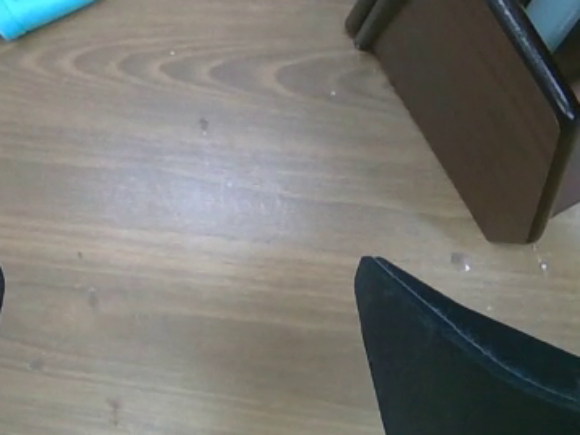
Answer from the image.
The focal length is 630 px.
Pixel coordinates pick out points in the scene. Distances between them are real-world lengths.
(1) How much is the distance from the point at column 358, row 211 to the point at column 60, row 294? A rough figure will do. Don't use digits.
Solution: Seven inches
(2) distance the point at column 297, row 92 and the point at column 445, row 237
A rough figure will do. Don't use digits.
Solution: Four inches
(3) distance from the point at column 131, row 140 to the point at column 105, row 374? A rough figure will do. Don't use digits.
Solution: Five inches
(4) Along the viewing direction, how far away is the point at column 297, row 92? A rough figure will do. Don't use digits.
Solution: Thirteen inches
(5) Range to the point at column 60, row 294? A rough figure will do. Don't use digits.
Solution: Thirteen inches
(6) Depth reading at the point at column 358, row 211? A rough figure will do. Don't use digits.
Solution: Thirteen inches
